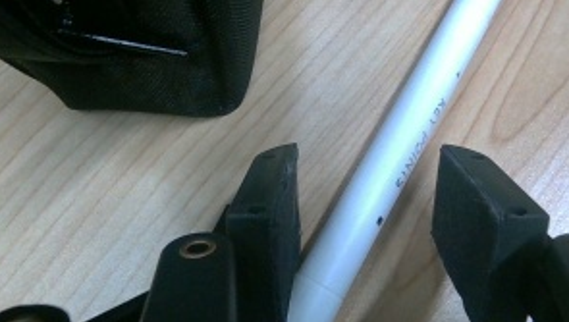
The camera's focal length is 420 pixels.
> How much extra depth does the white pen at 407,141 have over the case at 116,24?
About 2.0 cm.
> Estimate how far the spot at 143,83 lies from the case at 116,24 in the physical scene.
About 2.3 cm.
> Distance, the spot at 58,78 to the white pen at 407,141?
About 9.0 cm.
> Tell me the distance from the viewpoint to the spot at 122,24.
About 8.7 cm.
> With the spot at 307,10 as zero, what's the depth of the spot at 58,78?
About -2.7 cm.
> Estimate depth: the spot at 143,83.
About 10.8 cm.
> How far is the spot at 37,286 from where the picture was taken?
About 11.3 cm.
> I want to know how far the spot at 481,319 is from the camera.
About 7.1 cm.
